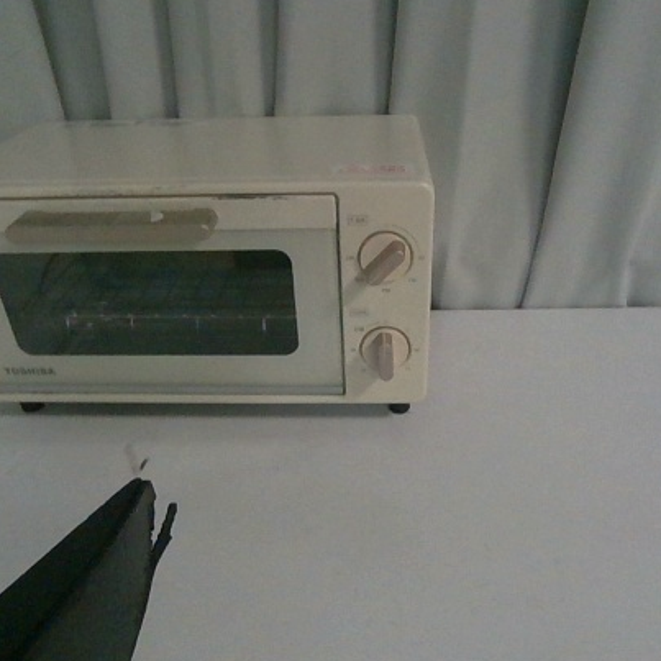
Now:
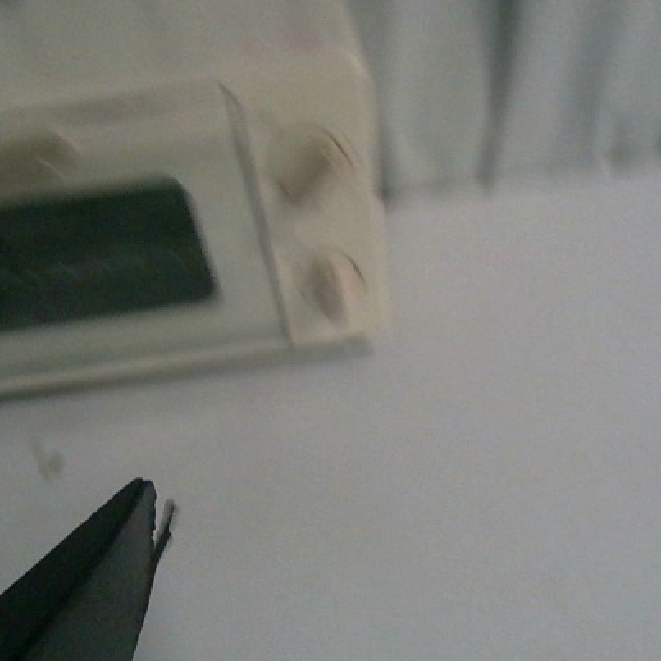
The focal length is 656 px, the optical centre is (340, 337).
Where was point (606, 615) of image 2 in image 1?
out of view
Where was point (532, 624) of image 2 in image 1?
out of view
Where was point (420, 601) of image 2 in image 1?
out of view
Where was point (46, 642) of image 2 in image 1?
on the gripper
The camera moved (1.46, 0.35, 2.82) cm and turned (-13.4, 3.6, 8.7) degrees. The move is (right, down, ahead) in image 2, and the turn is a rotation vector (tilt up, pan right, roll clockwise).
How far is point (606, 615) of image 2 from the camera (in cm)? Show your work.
In image 1: out of view, so can't triangulate
Estimated depth ≈ 27.9 cm
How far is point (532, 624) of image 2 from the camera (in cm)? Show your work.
In image 1: out of view, so can't triangulate
Estimated depth ≈ 28.0 cm
